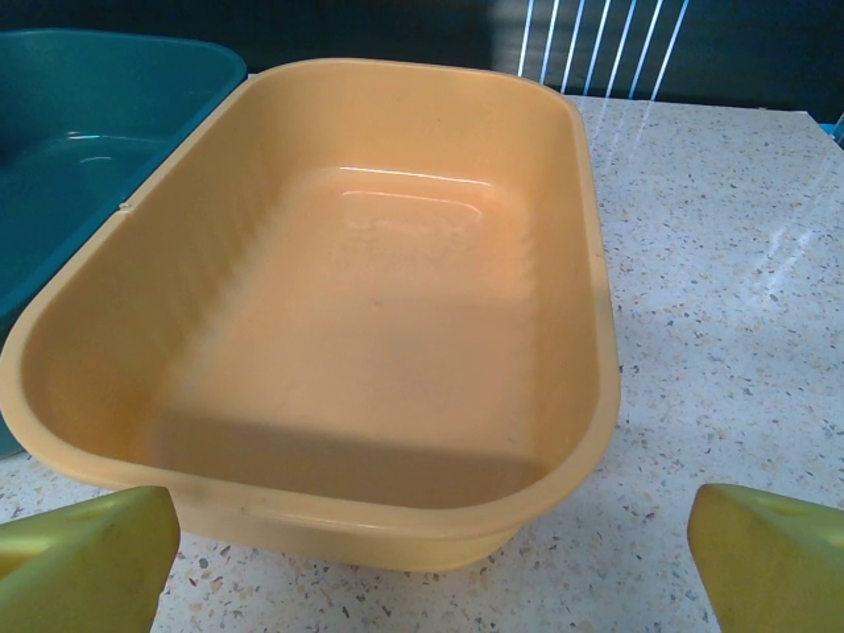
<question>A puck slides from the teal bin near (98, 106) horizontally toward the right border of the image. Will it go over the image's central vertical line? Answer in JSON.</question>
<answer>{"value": "yes"}</answer>
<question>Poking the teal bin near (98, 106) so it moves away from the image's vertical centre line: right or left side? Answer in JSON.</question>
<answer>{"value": "right"}</answer>
